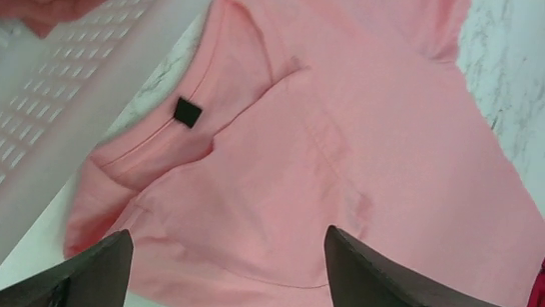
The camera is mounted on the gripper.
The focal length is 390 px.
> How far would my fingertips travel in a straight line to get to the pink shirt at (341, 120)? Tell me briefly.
The pink shirt at (341, 120) is 23.0cm away.
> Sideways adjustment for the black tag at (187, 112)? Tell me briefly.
That's 2.7cm to the left.
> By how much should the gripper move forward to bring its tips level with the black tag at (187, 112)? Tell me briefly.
Something like 12.5cm.
